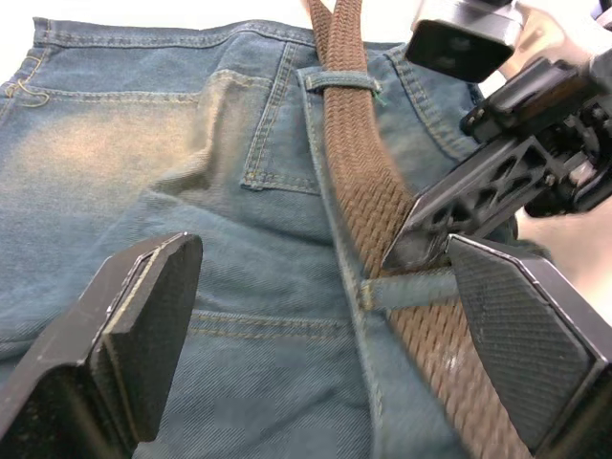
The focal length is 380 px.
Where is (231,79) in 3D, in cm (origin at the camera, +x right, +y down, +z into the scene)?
(-4.9, -10.0, 25.4)

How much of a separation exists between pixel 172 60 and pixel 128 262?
244mm

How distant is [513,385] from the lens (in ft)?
0.250

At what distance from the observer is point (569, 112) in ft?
0.452

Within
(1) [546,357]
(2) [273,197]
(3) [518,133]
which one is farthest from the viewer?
(2) [273,197]

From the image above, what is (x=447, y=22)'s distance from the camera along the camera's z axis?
148 mm

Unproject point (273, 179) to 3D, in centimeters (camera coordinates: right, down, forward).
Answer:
(-1.9, -2.8, 21.8)

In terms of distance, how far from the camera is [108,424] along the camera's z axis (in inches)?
2.43

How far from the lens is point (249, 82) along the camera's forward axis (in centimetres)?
25.7

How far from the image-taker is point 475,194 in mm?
156

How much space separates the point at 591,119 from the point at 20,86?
33.5 centimetres

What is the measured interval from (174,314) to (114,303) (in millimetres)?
17

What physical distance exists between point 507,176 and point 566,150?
0.029 metres

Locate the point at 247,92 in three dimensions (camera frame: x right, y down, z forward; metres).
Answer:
(-0.039, -0.091, 0.253)

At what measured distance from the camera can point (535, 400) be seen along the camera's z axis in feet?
0.228

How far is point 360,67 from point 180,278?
0.221 m

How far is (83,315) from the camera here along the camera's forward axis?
0.205 feet

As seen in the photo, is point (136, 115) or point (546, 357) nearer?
point (546, 357)

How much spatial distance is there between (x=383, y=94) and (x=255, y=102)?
0.089 meters

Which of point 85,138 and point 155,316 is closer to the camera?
point 155,316

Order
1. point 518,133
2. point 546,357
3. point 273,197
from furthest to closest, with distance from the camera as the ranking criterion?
point 273,197 → point 518,133 → point 546,357

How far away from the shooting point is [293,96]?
255mm

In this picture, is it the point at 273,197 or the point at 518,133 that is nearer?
the point at 518,133
